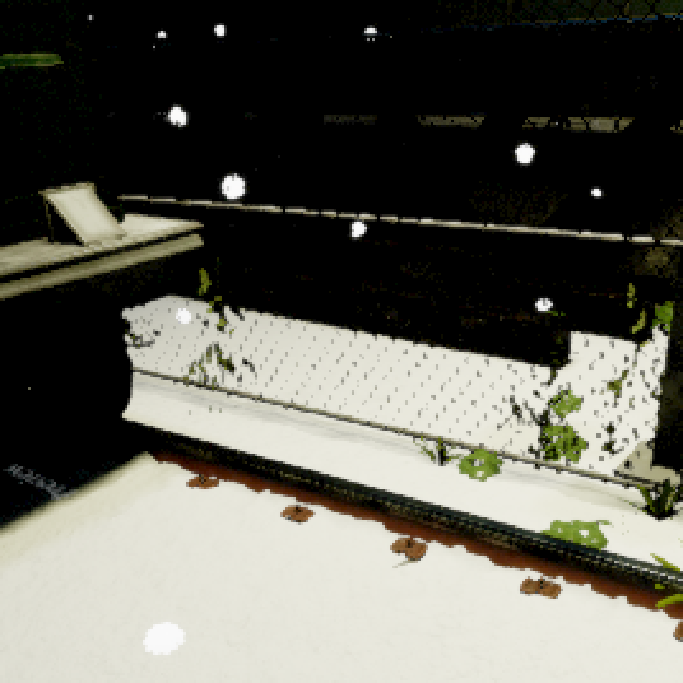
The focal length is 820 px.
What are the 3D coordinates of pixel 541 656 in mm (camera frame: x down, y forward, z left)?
(1309, 3169, -831)

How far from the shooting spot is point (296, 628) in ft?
11.3

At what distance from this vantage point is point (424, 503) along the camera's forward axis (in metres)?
4.09

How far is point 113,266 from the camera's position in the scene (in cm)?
438

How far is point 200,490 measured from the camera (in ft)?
15.3

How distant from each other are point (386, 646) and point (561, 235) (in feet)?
7.93

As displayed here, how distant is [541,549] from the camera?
3716 mm

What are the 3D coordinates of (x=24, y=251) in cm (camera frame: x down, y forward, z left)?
(-41, 429, 158)

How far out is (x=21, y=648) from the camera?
3397mm

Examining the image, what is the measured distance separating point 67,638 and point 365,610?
133cm

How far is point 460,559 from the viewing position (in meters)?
3.86

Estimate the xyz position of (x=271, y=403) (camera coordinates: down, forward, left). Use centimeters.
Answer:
(51, 615, 52)

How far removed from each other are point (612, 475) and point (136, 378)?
395 cm

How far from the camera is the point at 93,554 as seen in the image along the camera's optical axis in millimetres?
4142

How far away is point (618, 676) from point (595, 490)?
67.0 inches

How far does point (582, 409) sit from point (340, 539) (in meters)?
2.66

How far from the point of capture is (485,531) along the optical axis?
384 cm
